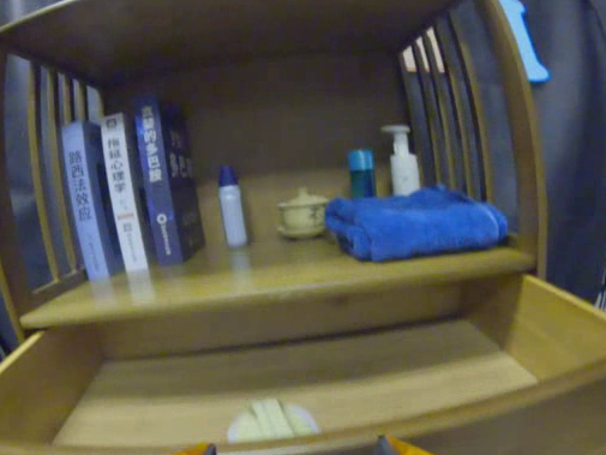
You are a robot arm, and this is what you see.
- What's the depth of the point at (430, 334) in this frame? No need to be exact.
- About 45 centimeters.
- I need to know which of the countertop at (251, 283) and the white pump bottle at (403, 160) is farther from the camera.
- The white pump bottle is deeper.
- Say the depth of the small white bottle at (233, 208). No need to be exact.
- Around 59 centimeters.
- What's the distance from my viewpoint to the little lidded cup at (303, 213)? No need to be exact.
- Maybe 57 centimeters.
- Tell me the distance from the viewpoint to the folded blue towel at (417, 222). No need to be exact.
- 39 centimeters or so.
